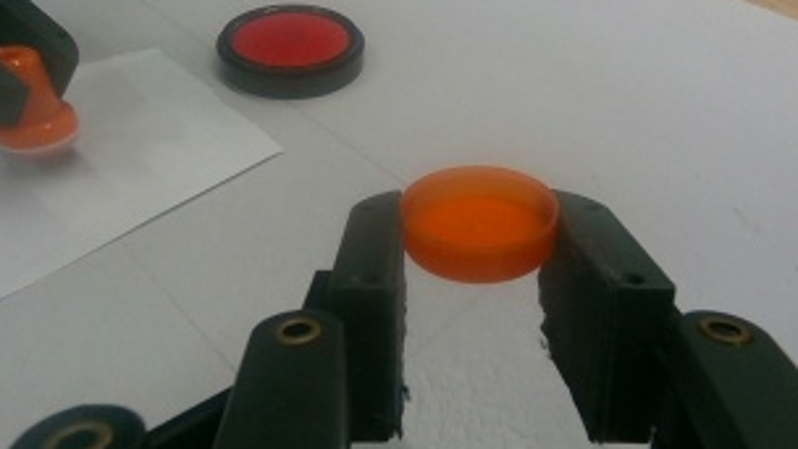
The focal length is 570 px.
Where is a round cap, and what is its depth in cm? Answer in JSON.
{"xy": [292, 43], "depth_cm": 26.9}
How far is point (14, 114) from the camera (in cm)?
18.4
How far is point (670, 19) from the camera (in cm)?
34.3
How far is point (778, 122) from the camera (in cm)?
27.2
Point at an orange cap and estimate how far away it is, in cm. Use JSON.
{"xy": [43, 132], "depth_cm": 19.5}
